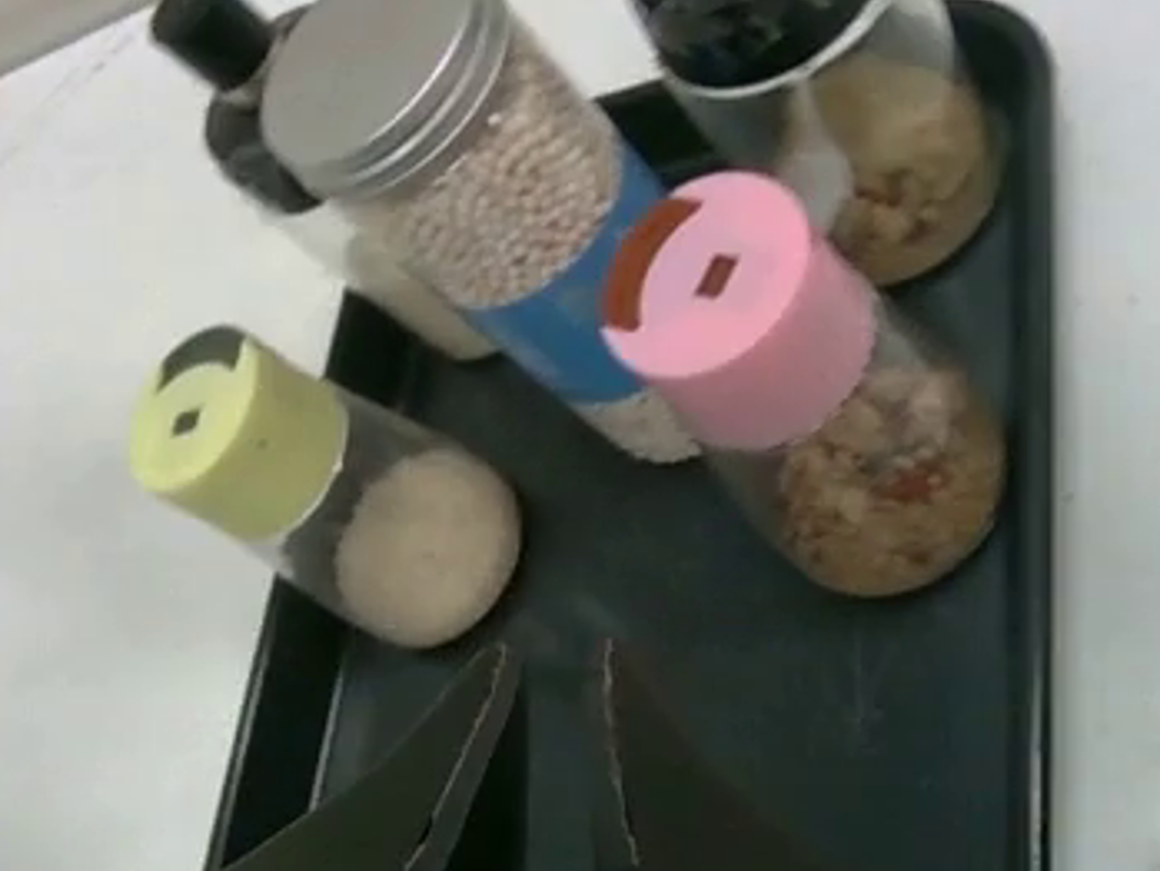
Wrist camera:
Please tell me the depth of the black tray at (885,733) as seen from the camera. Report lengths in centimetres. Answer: approximately 31.2cm
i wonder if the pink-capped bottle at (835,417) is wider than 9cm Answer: no
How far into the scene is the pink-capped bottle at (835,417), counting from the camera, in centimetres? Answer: approximately 26.5cm
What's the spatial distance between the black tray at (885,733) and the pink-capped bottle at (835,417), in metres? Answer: approximately 0.089m
